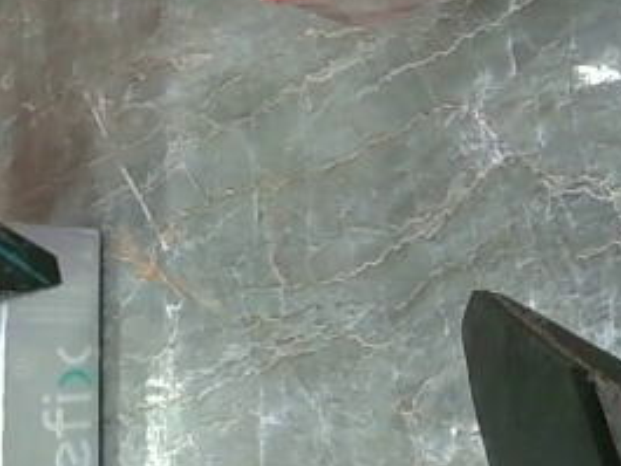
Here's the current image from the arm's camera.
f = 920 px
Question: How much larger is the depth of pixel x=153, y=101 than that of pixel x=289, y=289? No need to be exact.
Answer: ~6 cm.

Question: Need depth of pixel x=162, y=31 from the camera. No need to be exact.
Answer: ~37 cm.

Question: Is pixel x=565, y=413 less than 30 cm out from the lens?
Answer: Yes.

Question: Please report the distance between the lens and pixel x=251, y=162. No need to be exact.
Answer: ~33 cm.

